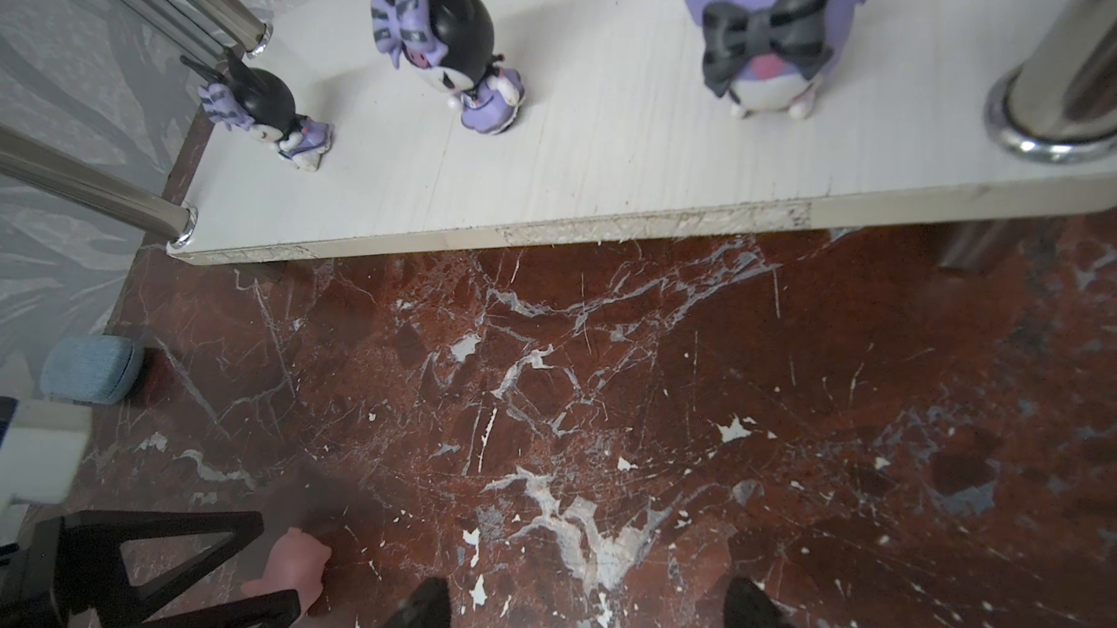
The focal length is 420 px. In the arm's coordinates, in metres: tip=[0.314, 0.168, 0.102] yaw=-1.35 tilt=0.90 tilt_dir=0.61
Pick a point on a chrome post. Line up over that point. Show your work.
Chrome post: at (84, 192)
Spot straight below the gripper: (675, 560)
Gap right in the image: about -0.324 m
Gap up in the image: about 0.197 m
Image right, in the arm's axes = (cos(yaw), sin(yaw)) = (cos(-1.35), sin(-1.35)) = (0.219, -0.976)
Image up, in the arm's axes = (-sin(yaw), cos(yaw)) = (0.976, 0.219)
Move = gap right * image right + gap up * image up = -0.324 * (0.219, -0.976) + 0.197 * (0.976, 0.219) = (0.121, 0.359) m
Goal = tip + move = (0.314, 0.168) + (0.121, 0.359) = (0.435, 0.527) m
Distance to move = sqrt(0.121^2 + 0.359^2) = 0.379 m
Lined up before moving (within 0.02 m)? 0.379 >= 0.02, so no
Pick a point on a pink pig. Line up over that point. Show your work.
Pink pig: at (296, 563)
Spot straight below the gripper: (675, 560)
Gap right in the image: about -0.208 m
Gap up in the image: about -0.006 m
Image right, in the arm's axes = (cos(yaw), sin(yaw)) = (cos(-1.35), sin(-1.35)) = (0.219, -0.976)
Image up, in the arm's axes = (-sin(yaw), cos(yaw)) = (0.976, 0.219)
Move = gap right * image right + gap up * image up = -0.208 * (0.219, -0.976) + (-0.006) * (0.976, 0.219) = (-0.051, 0.202) m
Goal = tip + move = (0.314, 0.168) + (-0.051, 0.202) = (0.263, 0.370) m
Distance to move = sqrt((-0.051)^2 + 0.202^2) = 0.208 m
Lined up before moving (within 0.02 m)? 0.208 >= 0.02, so no
